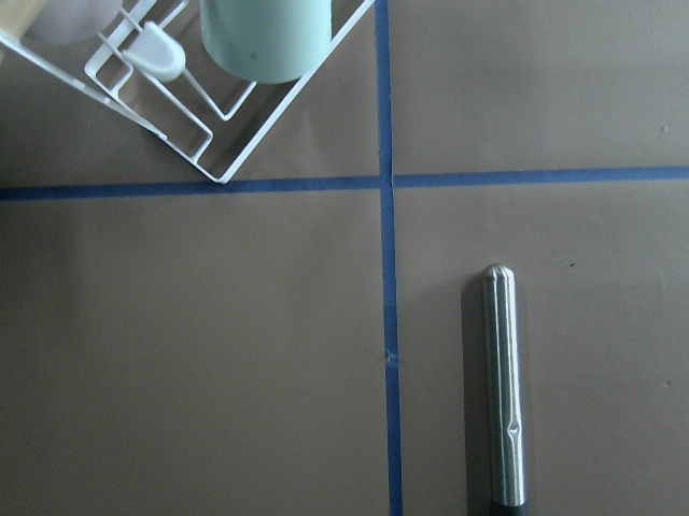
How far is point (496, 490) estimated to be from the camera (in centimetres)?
37.1

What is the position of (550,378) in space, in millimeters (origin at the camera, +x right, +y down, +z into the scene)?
(154, 89, 375)

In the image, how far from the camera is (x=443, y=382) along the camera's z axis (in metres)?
0.38

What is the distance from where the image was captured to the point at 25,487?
383 mm

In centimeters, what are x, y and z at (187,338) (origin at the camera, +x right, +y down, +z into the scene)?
(-11.9, 5.9, 38.0)

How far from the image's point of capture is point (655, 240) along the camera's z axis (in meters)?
0.37

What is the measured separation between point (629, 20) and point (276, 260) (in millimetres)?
317

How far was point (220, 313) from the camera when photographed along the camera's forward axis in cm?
37.9

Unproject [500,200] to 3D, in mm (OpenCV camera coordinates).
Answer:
(116, -45, 374)

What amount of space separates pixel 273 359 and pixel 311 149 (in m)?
0.16

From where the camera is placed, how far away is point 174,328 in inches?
14.95

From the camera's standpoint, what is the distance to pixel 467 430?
0.38 meters

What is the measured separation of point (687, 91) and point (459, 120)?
0.17 m

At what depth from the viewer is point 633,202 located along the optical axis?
37.2cm

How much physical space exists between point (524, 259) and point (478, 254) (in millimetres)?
34

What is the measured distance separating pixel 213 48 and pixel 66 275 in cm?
21.5

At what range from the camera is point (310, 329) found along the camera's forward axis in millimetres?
379

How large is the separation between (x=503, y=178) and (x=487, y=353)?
0.13 m
